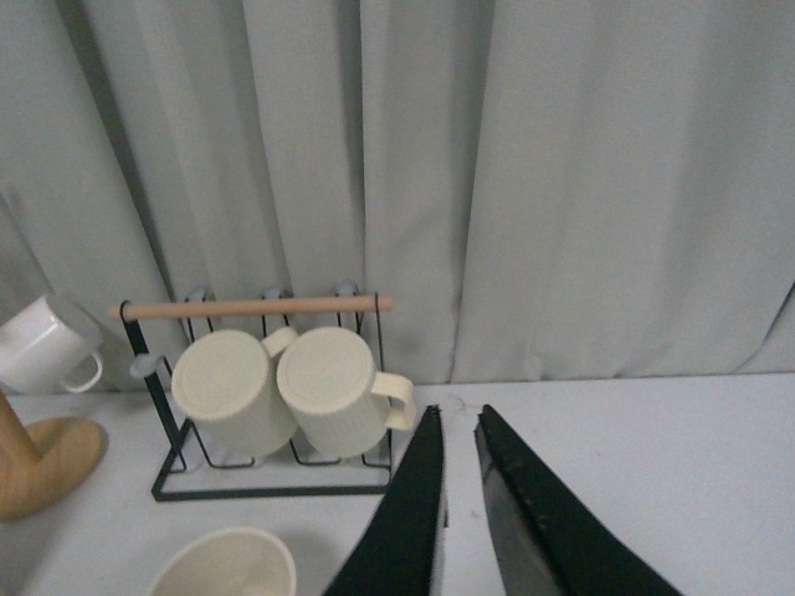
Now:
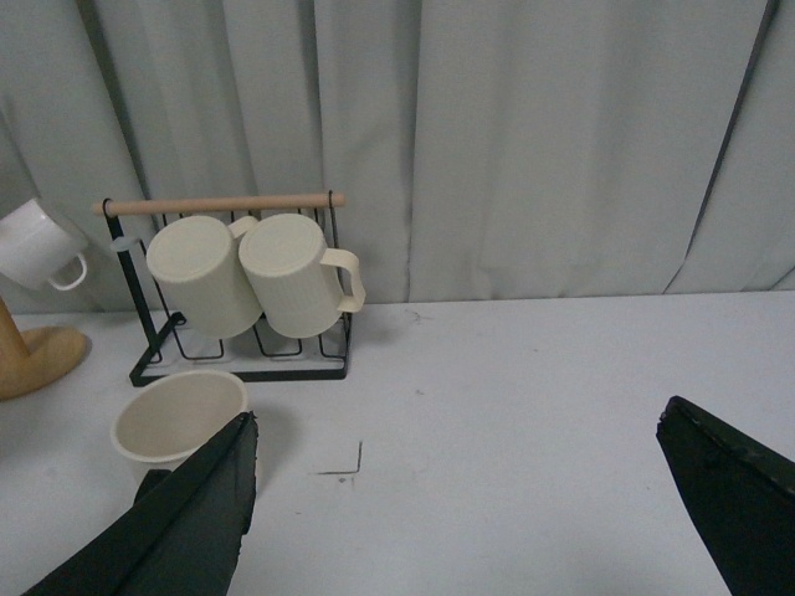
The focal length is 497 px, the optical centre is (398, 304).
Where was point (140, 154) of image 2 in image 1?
[159, 240]
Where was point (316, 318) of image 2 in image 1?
[361, 440]
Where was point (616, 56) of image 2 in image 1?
[707, 136]
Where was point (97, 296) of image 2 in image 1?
[112, 377]
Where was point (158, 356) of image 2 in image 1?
[181, 462]
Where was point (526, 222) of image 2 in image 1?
[588, 307]
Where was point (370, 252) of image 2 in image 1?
[413, 338]
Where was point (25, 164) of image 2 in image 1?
[32, 253]
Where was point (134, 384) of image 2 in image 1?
[157, 499]
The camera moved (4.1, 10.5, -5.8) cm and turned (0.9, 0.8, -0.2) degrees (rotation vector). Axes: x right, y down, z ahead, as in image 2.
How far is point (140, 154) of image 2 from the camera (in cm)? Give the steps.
In image 1: (159, 240)
Lens distortion: small
With the camera's turn undone = (159, 240) rotated by (-0.9, -0.8, 0.2) degrees = (151, 247)
Disparity in y = 247 - 154 = 93 px
Pixels from centre = 247 - 304 = -57 px
Depth = (focal length * move down - pixels from centre * move ahead) / disparity = (497 * 10.5 - (-57) * (-5.8)) / 93 = (5218.5 - 330.6) / 93 = 4887.9 / 93 = 52.6 cm
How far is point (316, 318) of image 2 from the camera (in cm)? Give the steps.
In image 1: (361, 440)
Lens distortion: small
With the camera's turn undone = (361, 440) rotated by (-0.9, -0.8, 0.2) degrees = (353, 448)
Disparity in y = 448 - 318 = 130 px
Pixels from centre = 448 - 304 = 144 px
Depth = (focal length * move down - pixels from centre * move ahead) / disparity = (497 * 10.5 - 144 * (-5.8)) / 130 = (5218.5 - (-835.2)) / 130 = 6053.7 / 130 = 46.6 cm
